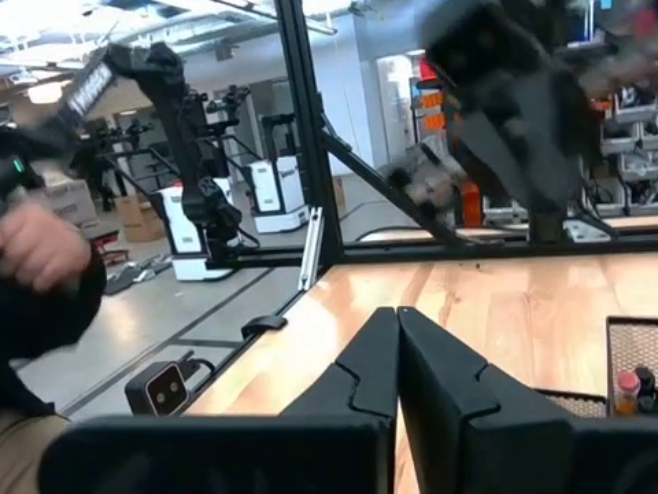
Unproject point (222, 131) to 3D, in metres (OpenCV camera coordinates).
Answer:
(-0.824, -0.904, 3.503)

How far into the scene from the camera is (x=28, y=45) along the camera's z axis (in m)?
4.243

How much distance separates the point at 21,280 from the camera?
0.384m

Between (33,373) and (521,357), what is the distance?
2.693 m

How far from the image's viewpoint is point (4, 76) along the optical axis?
13.943 feet

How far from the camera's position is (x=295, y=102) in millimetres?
694

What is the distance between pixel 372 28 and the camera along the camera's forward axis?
13.680ft

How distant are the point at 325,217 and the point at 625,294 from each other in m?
0.436

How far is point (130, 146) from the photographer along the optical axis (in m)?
3.610

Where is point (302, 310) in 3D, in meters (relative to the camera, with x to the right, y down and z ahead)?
(-0.035, 0.087, 0.607)

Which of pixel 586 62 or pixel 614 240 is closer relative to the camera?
pixel 586 62

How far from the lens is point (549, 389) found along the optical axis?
359mm

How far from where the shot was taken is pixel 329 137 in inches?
27.47

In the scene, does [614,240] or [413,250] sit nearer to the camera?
[614,240]

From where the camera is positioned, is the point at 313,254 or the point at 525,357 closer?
the point at 525,357

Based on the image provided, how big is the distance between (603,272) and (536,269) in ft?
0.264

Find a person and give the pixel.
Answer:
(40,247)

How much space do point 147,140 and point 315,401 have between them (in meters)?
3.903
